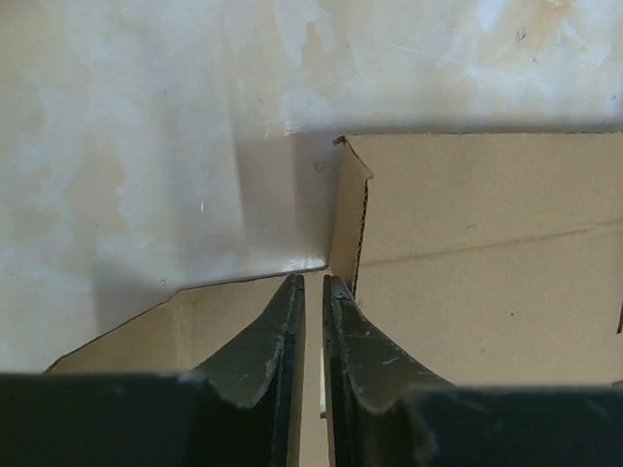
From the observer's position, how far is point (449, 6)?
0.179 metres

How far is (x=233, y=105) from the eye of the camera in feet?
0.508

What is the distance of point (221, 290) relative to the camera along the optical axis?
0.165 metres

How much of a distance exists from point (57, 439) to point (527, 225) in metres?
0.213

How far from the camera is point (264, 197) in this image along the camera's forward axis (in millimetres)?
166

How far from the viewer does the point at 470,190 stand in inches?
7.66

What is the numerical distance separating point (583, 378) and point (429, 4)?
0.202 meters

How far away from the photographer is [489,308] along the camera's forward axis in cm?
21.8

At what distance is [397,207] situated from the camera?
0.604 feet

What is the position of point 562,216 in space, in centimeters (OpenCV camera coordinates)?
(11.1, -0.8, 22.1)

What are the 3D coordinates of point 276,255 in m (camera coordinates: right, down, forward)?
(-0.012, 0.007, 0.172)

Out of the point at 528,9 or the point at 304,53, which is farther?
the point at 528,9

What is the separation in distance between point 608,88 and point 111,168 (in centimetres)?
21.2

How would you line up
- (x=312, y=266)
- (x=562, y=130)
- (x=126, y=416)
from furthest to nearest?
(x=562, y=130) → (x=312, y=266) → (x=126, y=416)

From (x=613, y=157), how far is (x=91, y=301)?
0.216 meters

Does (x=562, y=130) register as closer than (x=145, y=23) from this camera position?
No

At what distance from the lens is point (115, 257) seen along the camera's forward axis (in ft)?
0.492

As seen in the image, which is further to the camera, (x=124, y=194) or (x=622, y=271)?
(x=622, y=271)

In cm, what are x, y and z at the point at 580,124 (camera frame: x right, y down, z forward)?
(11.9, -4.9, 22.1)

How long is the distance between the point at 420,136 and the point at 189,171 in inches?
3.20

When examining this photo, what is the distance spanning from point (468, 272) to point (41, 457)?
0.642ft

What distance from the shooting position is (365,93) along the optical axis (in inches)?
6.81

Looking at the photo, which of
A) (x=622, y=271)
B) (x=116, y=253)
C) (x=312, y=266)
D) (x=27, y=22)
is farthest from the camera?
(x=622, y=271)
